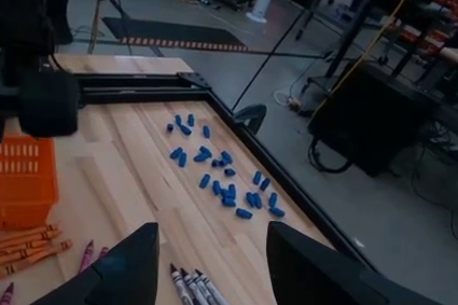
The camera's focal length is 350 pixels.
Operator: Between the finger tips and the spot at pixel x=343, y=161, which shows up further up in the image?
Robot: The spot at pixel x=343, y=161
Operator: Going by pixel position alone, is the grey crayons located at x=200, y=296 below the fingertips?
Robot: Yes
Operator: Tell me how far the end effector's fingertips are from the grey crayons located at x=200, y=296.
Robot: Roughly 31 cm
